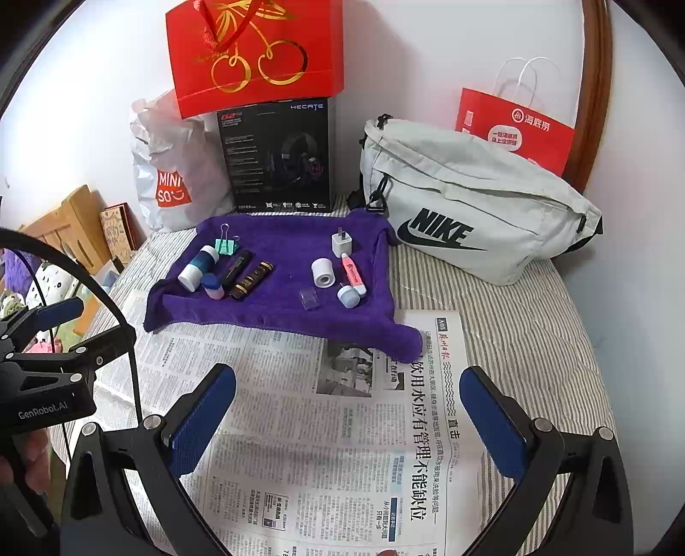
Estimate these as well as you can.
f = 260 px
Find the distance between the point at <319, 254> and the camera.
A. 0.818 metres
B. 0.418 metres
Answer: B.
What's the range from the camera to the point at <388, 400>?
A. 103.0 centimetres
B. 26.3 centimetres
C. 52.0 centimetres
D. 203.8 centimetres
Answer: B.
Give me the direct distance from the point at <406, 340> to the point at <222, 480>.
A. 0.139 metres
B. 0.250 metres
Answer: B.
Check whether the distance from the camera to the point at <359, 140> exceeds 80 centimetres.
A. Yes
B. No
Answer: B.
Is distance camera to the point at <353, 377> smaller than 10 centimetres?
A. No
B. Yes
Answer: A.
